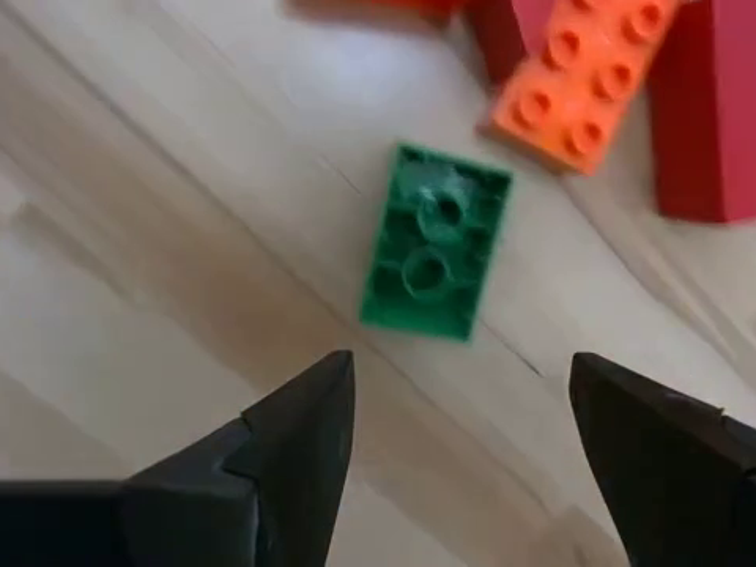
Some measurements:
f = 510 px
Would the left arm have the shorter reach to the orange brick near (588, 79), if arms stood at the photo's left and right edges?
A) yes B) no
B)
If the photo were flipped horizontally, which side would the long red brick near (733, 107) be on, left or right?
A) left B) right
A)
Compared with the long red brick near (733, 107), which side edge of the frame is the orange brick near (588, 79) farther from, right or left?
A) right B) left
A)
